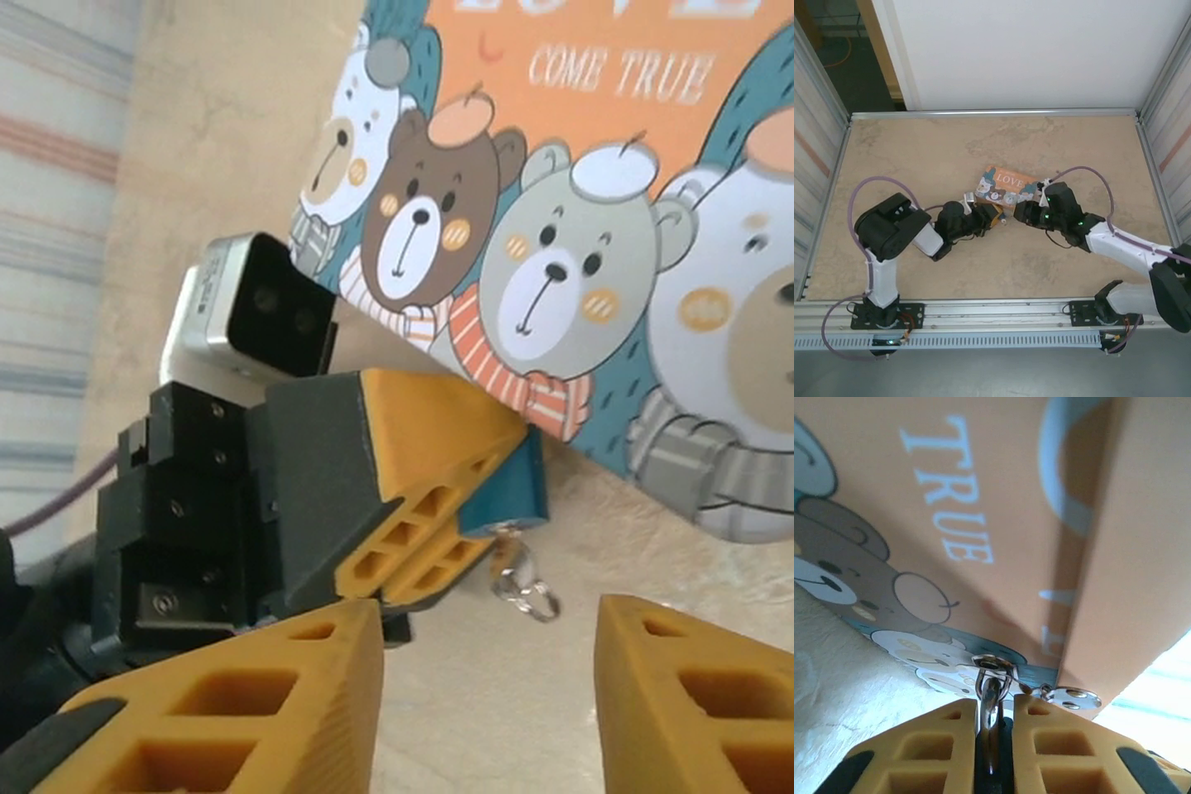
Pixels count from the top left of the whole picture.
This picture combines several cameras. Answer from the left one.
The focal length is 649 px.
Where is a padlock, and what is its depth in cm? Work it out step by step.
Pixel: (519, 481)
Edge pixels: (492, 476), (544, 521)
Size in the image = sqrt((544 - 492)^2 + (521 - 476)^2) = 69 px
Actual size: about 1.7 cm
Distance = focal length * actual size / size in the image = 649 * 1.7 / 69 = 16.0 cm
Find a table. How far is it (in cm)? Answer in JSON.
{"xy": [789, 612], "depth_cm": 16.0}
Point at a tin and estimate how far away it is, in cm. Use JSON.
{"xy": [705, 282], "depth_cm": 10.1}
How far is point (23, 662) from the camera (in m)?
0.17
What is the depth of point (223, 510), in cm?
16.4
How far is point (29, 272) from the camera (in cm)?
60.4
